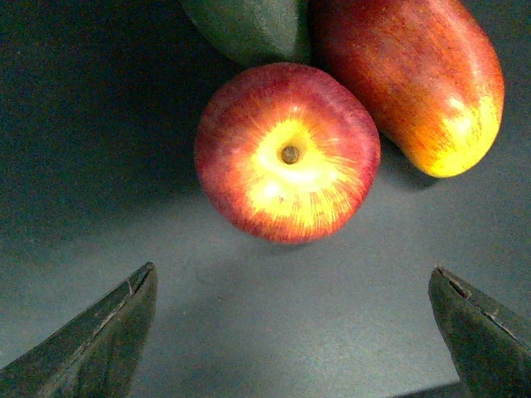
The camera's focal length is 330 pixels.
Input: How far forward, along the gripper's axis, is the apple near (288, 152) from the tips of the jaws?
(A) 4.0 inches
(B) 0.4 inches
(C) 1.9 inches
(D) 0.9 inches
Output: (C)
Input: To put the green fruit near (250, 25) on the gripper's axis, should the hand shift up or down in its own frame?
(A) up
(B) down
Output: (A)
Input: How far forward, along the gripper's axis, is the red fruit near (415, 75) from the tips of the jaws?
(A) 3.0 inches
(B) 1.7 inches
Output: (A)
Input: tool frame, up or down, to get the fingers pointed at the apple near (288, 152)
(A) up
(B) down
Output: (A)
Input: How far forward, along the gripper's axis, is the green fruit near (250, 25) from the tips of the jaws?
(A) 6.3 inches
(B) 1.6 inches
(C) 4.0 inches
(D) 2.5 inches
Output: (C)
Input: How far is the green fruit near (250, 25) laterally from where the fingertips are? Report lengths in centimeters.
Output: left: 1.6 centimeters
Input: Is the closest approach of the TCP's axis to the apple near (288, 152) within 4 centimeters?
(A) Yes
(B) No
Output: (A)
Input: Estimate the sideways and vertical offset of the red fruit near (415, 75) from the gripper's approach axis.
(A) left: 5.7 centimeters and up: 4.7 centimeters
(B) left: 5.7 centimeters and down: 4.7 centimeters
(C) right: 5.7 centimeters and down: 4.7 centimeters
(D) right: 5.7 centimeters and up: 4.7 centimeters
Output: (D)
